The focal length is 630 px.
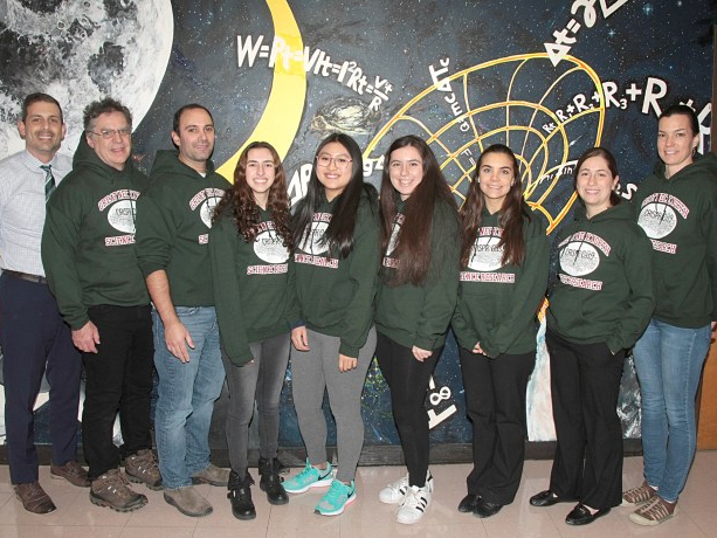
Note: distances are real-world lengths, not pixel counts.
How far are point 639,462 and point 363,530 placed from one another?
1639mm

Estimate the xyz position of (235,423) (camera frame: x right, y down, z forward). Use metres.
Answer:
(-0.54, 0.68, 2.78)

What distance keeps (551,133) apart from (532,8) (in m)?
0.63

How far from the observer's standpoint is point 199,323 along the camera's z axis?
2.79m

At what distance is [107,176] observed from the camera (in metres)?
2.81

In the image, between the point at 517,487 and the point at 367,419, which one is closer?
the point at 517,487

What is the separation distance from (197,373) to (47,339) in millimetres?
714

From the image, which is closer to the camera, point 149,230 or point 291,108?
point 149,230

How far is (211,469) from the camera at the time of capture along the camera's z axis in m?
3.17

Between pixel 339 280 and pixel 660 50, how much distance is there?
2062 mm

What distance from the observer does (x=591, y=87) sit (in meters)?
3.27

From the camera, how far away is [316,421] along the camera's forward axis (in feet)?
9.74

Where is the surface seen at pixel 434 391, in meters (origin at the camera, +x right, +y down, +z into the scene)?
(0.41, 0.66, 3.43)

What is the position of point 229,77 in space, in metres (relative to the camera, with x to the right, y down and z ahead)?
(-0.64, -0.96, 3.17)

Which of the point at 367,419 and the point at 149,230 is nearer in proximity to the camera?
the point at 149,230

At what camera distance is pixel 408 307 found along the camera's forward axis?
2.68 metres

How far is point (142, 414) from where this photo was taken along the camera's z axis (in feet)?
10.3

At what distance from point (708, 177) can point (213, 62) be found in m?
2.35

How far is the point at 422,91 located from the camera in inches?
127

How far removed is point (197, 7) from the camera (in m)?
3.11

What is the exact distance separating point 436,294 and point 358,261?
353 millimetres
